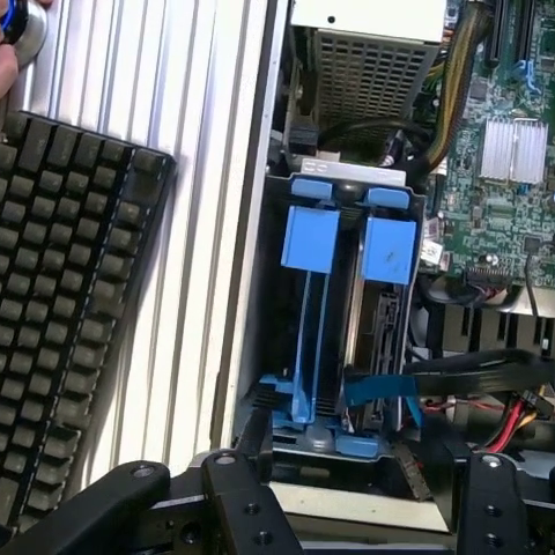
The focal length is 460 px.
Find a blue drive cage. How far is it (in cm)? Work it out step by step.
Location: (345, 237)
Opposite edges: (317, 453), (346, 182)
Size in pixels = √((346 - 317)² + (453 - 182)²) = 273 px
True size ≈ 11.9 cm
Depth = focal length · true size / size in pixels = 460 · 11.9 / 273 = 20.1 cm
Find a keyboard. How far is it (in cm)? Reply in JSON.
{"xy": [63, 231], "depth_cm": 32.1}
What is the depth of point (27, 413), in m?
0.32
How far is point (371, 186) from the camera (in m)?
0.20
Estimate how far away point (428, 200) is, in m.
0.28
